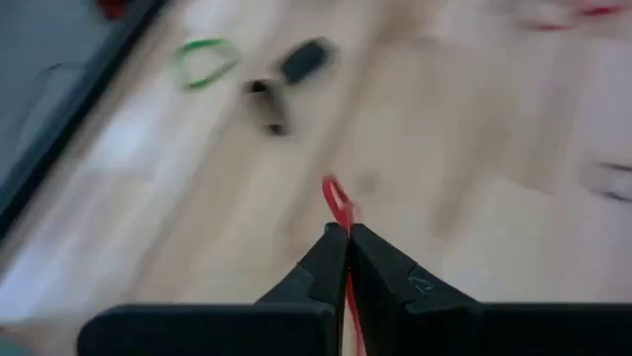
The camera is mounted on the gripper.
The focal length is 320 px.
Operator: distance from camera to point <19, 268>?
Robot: 27.7 centimetres.
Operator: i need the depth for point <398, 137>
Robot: 27.1 centimetres.
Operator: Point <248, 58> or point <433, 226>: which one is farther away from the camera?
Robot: Point <248, 58>.
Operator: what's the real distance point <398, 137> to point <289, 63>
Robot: 11.6 centimetres.
